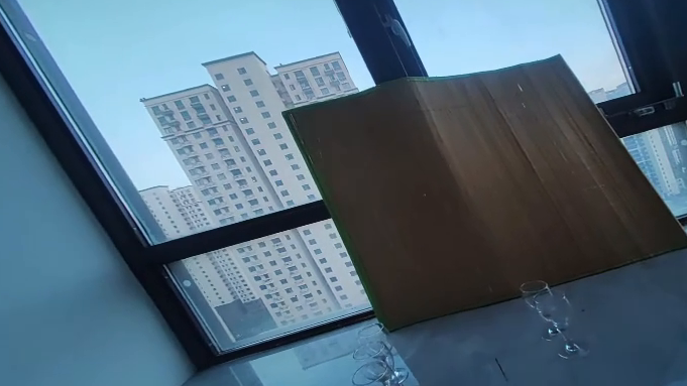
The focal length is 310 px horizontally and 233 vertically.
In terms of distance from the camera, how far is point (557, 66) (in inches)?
32.94

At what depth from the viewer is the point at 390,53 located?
34.75 inches

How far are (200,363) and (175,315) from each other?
0.209 meters

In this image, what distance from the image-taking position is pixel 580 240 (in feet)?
2.144

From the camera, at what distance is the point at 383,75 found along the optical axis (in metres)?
0.897

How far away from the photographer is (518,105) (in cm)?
81.8

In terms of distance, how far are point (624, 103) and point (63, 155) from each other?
1.599m

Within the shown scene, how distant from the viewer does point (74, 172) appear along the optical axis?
110.9 cm

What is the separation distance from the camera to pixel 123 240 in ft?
3.629

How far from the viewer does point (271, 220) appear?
955 mm

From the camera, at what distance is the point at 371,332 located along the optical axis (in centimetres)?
78.2

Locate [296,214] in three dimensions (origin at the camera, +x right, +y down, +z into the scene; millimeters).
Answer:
(-118, 86, 961)

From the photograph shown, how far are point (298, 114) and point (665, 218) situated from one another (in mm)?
1062

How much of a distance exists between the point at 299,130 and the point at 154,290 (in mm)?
770

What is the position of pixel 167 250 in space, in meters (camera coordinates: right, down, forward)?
(-0.486, 0.232, 1.090)

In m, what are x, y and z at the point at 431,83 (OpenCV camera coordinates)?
(0.245, -0.400, 0.860)
